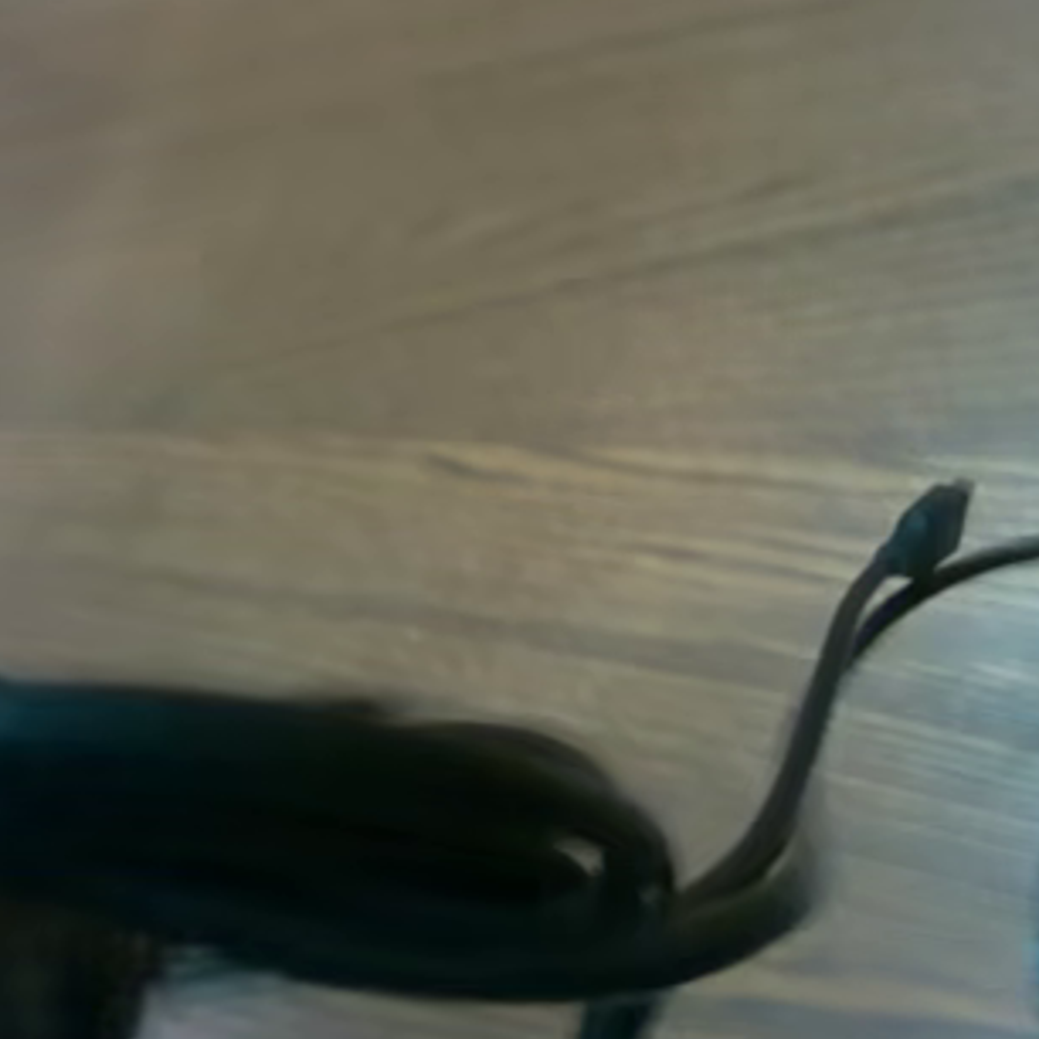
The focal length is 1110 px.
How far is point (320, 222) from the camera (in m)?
0.592
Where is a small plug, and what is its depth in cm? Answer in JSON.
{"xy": [932, 524], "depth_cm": 36.8}
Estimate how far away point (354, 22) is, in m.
0.645
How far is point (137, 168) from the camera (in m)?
0.709
